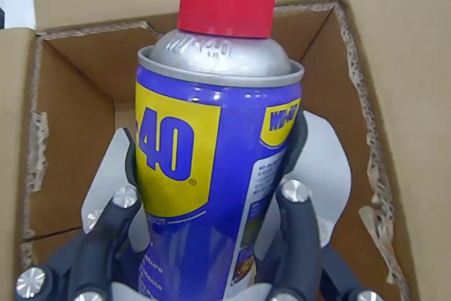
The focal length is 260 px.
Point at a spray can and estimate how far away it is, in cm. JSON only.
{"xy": [219, 91], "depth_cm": 8.6}
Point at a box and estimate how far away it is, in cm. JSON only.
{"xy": [436, 85], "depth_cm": 14.6}
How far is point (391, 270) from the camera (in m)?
0.147
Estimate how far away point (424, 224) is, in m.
0.137
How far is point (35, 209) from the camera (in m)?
0.177
